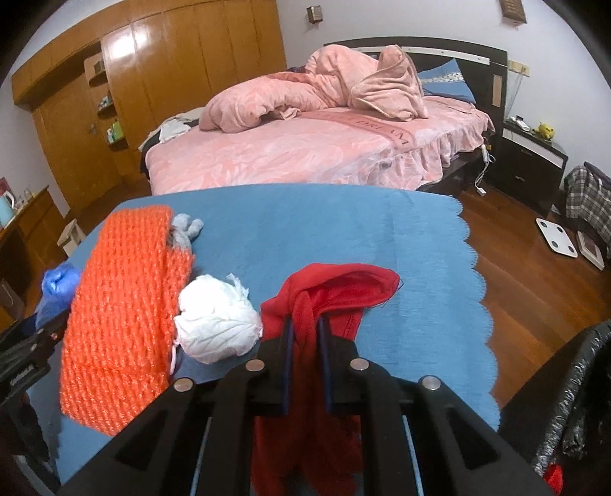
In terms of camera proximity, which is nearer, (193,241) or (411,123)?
(193,241)

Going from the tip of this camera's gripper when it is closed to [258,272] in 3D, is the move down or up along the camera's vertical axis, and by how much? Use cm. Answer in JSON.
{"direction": "up", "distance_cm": 2.7}

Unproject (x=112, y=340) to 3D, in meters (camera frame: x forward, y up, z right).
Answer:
(0.095, -0.046, -0.112)

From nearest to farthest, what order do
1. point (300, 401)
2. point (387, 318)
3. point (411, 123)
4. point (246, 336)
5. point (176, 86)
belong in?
point (300, 401) → point (246, 336) → point (387, 318) → point (411, 123) → point (176, 86)

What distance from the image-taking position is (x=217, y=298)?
0.121 metres

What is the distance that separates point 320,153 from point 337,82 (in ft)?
2.091

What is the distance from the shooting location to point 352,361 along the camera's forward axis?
2.95 inches

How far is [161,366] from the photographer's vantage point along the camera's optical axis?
0.109 metres

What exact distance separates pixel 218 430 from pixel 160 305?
10.8cm

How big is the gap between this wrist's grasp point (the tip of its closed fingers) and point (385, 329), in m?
0.050

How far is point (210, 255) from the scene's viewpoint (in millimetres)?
207

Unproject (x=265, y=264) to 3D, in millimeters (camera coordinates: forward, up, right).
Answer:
(190, -3, -33)

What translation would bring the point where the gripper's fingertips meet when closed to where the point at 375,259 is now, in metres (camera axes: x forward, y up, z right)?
(0.050, 0.037, 0.054)

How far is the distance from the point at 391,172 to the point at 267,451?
0.700 m

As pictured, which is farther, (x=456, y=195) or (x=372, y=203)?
(x=456, y=195)

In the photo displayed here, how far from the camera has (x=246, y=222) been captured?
23.5 centimetres

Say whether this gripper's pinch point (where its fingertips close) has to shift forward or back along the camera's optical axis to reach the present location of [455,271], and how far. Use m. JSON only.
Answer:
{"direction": "forward", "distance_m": 0.035}

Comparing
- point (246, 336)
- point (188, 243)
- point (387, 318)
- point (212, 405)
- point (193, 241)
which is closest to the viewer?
point (212, 405)

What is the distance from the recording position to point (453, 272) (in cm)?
16.3

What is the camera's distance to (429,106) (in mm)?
956

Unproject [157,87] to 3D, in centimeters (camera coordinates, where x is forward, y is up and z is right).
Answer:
(172.8, 199.8, -171.1)

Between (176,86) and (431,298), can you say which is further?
(176,86)

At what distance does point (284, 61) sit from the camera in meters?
2.444

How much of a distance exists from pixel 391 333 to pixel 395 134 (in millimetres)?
679

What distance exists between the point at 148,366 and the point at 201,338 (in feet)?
0.130

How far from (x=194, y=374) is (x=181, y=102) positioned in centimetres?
309.6

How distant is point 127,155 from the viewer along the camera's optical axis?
2.030 metres
